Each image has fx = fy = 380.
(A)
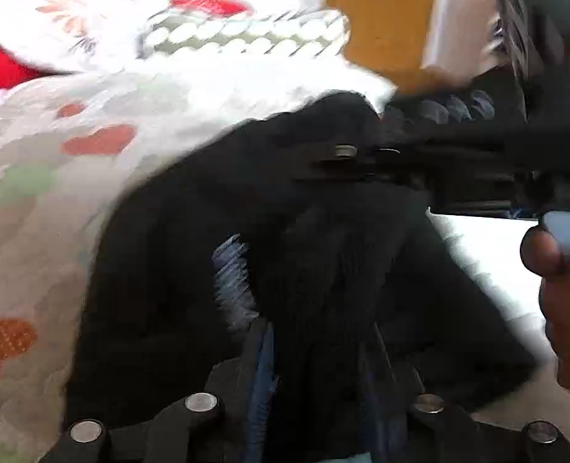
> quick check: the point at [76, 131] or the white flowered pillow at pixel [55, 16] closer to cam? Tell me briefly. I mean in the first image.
Closer: the point at [76, 131]
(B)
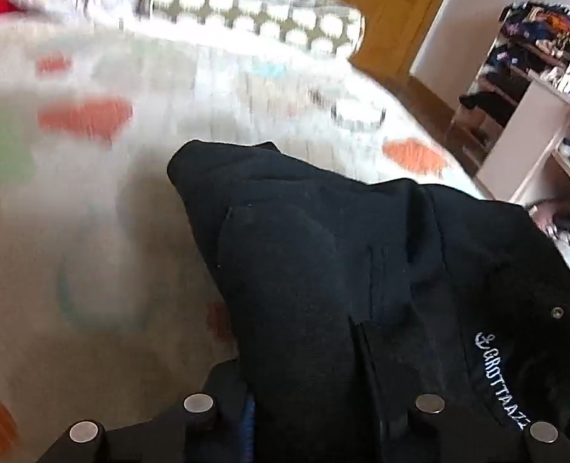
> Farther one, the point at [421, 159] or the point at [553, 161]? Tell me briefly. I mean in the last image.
Looks like the point at [553, 161].
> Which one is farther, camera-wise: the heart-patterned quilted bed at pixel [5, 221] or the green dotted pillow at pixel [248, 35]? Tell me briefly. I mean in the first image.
That would be the green dotted pillow.
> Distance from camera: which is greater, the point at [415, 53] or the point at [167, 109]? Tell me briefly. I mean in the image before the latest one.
I think the point at [415, 53].
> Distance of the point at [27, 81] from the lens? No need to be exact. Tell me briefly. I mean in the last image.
Estimated at 0.32 meters.
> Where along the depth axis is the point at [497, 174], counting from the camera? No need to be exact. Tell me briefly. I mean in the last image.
Looks like 1.55 meters.
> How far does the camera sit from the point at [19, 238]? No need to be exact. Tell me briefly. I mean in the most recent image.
0.19 meters from the camera.
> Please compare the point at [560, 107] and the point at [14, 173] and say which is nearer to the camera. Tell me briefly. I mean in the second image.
The point at [14, 173] is nearer.
